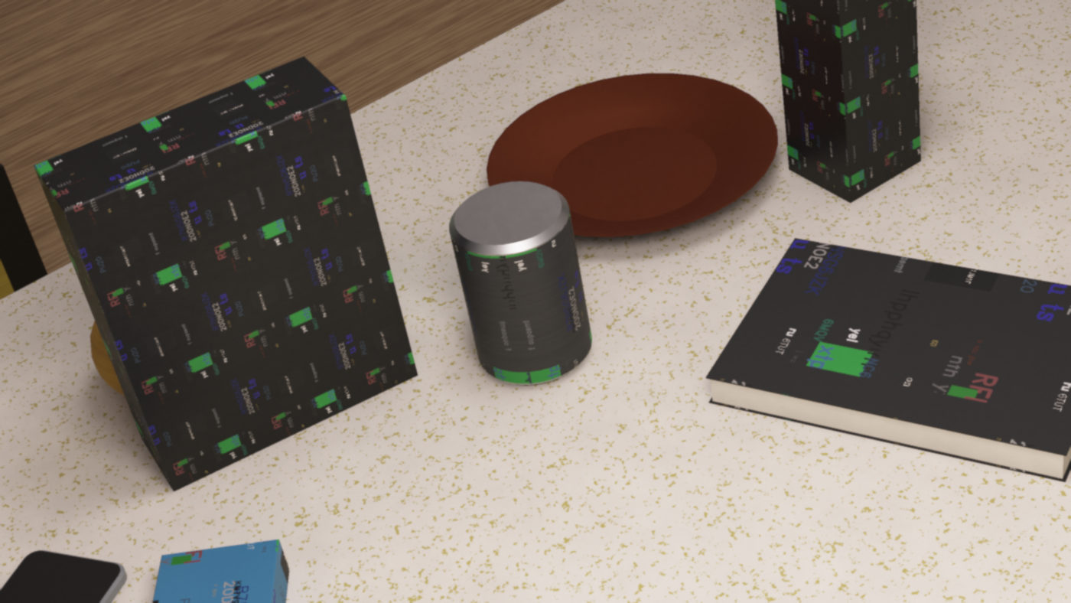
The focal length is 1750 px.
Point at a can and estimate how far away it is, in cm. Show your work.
Pixel: (522, 282)
Edges: (501, 184), (546, 382)
Size in pixels = sqrt((546 - 501)^2 + (382 - 184)^2) = 203 px
True size ≈ 12.6 cm
Depth = focal length * true size / size in pixels = 1750 * 12.6 / 203 = 108.6 cm
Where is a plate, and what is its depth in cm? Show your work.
Pixel: (639, 151)
Edges: (488, 180), (776, 128)
Size in pixels = sqrt((776 - 488)^2 + (180 - 128)^2) = 293 px
True size ≈ 20.9 cm
Depth = focal length * true size / size in pixels = 1750 * 20.9 / 293 = 124.8 cm
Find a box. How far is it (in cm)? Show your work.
Pixel: (234, 268)
Edges: (179, 106), (307, 427)
Size in pixels = sqrt((307 - 179)^2 + (427 - 106)^2) = 346 px
True size ≈ 21.9 cm
Depth = focal length * true size / size in pixels = 1750 * 21.9 / 346 = 110.8 cm
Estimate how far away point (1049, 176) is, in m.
1.189
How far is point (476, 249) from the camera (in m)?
1.040
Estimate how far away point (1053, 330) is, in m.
1.033
